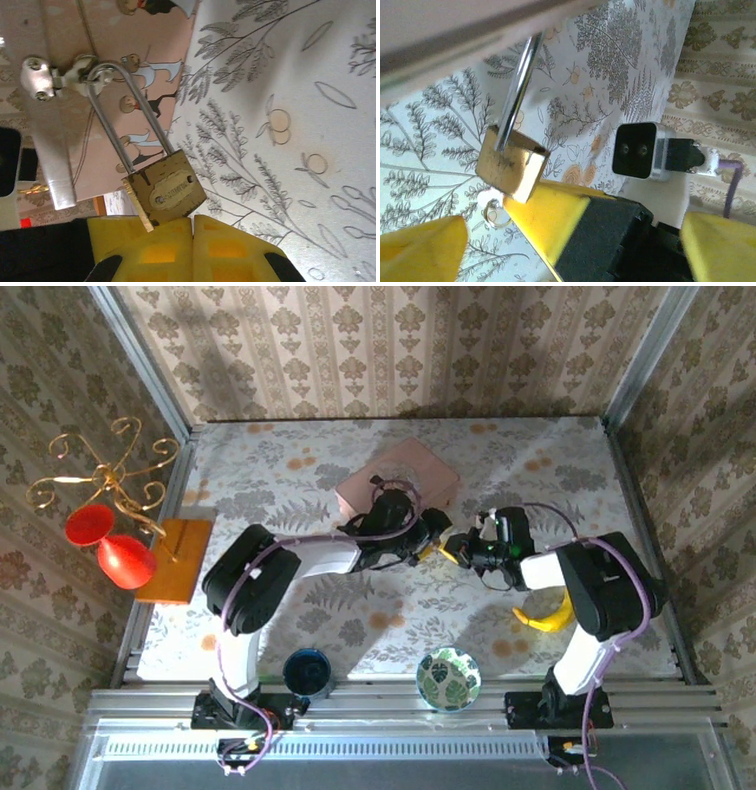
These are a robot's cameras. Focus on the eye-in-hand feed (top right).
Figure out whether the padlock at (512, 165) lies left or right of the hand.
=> left
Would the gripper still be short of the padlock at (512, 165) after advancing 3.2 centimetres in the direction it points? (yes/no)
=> no
